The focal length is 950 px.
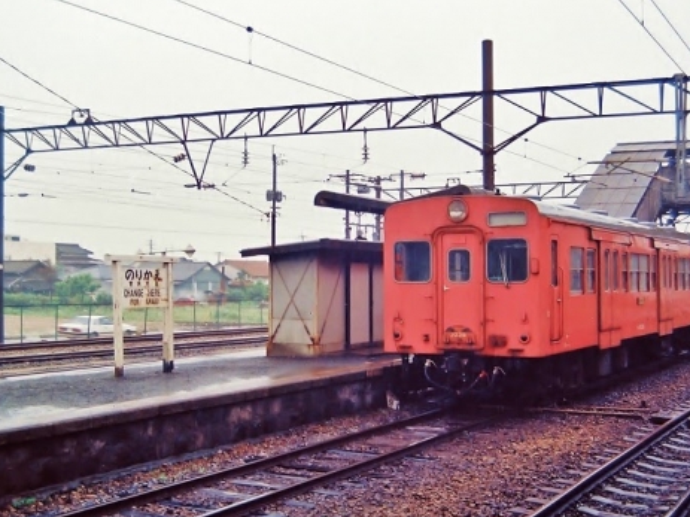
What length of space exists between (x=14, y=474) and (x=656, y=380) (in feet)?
42.8

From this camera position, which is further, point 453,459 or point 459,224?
point 459,224

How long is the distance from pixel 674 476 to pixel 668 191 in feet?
94.4

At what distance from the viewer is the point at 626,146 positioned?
127ft

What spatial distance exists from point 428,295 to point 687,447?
14.3 feet

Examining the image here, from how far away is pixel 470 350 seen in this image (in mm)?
13520

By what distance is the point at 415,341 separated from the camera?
14.0 m

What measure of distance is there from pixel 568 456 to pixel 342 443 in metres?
2.64

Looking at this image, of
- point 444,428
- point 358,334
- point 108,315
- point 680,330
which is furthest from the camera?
point 108,315

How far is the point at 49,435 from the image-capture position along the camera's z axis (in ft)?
29.4

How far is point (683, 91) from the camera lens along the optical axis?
1760 cm

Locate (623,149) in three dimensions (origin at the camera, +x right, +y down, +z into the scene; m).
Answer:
(11.29, -4.40, 38.35)

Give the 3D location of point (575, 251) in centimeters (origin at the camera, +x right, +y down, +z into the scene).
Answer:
(350, -11, 1431)

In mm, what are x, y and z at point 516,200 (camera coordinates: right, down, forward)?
(2396, -811, 13224)

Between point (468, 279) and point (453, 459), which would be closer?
point (453, 459)

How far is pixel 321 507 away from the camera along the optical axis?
8.12 metres

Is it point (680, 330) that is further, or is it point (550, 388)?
point (680, 330)

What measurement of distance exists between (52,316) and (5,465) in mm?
35721

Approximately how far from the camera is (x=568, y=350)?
13982mm

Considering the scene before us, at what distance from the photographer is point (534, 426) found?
1261 centimetres

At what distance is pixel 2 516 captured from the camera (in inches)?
314

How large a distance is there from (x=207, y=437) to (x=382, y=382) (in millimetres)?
4344

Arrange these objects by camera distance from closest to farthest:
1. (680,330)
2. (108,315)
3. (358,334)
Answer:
(358,334) < (680,330) < (108,315)
